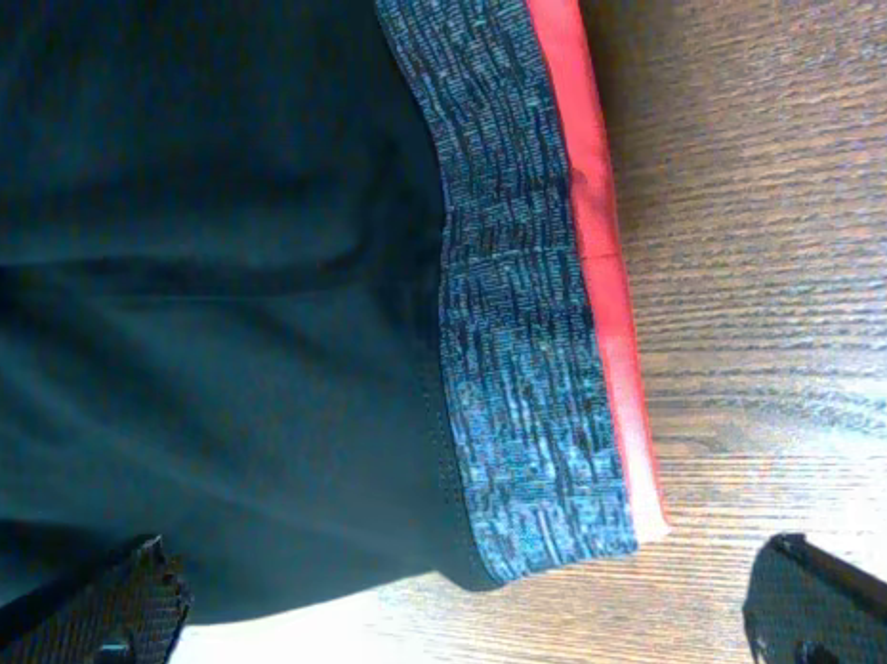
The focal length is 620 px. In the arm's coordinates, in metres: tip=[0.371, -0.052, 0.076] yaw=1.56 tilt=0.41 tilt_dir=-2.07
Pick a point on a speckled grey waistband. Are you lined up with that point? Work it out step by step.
Speckled grey waistband: pixel (542, 479)
Going straight down, the gripper lands at: (538, 453)
Offset right in the picture ≈ 0.001 m
Offset up in the picture ≈ -0.006 m
Picture right, in the arm's axes = (cos(yaw), sin(yaw)) = (cos(1.56), sin(1.56)) = (0.011, 1.000)
Picture up, in the arm's axes = (-sin(yaw), cos(yaw)) = (-1.000, 0.011)
Move = offset right · picture right + offset up · picture up = 0.001 · (0.011, 1.000) + (-0.006) · (-1.000, 0.011) = (0.006, 0.001) m
Goal = tip + move = (0.371, -0.052) + (0.006, 0.001) = (0.377, -0.051) m
Distance to move = √(0.006² + 0.001²) = 0.006 m
Lined up (within 0.02 m)? 0.006 < 0.02, so yes
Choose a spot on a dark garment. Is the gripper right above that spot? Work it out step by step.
Dark garment: pixel (166, 332)
Going straight down, the gripper lands at: (538, 453)
Offset right in the picture ≈ -0.124 m
Offset up in the picture ≈ 0.013 m
Picture right, in the arm's axes = (cos(yaw), sin(yaw)) = (cos(1.56), sin(1.56)) = (0.011, 1.000)
Picture up, in the arm's axes = (-sin(yaw), cos(yaw)) = (-1.000, 0.011)
Move = offset right · picture right + offset up · picture up = -0.124 · (0.011, 1.000) + 0.013 · (-1.000, 0.011) = (-0.014, -0.124) m
Goal = tip + move = (0.371, -0.052) + (-0.014, -0.124) = (0.357, -0.176) m
Distance to move = √((-0.014)² + (-0.124)²) = 0.125 m
Lined up (within 0.02 m)? 0.125 ≥ 0.02, so no
